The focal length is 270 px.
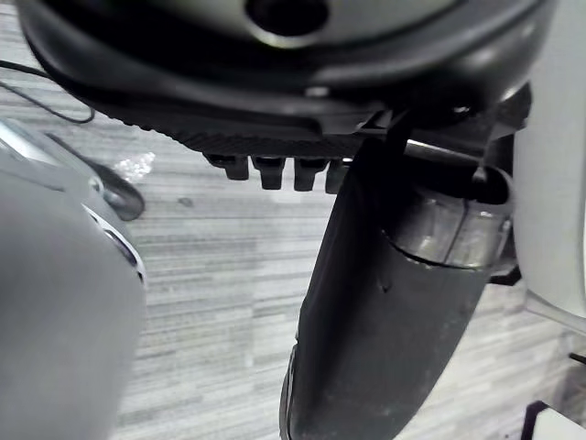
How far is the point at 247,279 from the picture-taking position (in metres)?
0.617

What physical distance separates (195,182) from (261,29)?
54.8 centimetres

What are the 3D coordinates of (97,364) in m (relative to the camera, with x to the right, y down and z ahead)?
(-0.118, 0.073, 0.159)

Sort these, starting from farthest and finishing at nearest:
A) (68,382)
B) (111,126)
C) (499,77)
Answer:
(111,126)
(68,382)
(499,77)

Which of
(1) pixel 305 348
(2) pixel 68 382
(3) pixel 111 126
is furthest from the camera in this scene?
(3) pixel 111 126

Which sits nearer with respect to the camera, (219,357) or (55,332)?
(55,332)

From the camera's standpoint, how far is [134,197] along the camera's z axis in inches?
19.47

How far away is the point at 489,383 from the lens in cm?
135.2

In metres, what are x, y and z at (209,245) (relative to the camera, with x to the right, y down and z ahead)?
(-0.195, 0.017, 0.573)

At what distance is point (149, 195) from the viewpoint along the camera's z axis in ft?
1.687

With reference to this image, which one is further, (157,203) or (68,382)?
(157,203)

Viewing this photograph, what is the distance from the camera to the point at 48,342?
0.433 ft

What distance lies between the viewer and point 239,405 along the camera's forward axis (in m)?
0.675

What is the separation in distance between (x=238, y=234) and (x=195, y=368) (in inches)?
12.37

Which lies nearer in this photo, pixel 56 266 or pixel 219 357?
pixel 56 266

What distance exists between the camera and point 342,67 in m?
0.041

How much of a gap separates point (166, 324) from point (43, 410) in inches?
19.61

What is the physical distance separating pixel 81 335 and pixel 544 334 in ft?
6.496

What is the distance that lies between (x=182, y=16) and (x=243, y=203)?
55.7cm

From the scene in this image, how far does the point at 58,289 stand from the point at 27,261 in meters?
0.020

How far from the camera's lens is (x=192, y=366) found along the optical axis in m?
0.613

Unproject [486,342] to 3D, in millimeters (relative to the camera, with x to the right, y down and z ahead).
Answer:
(856, 487, 1281)

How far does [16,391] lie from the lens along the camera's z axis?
0.108 m
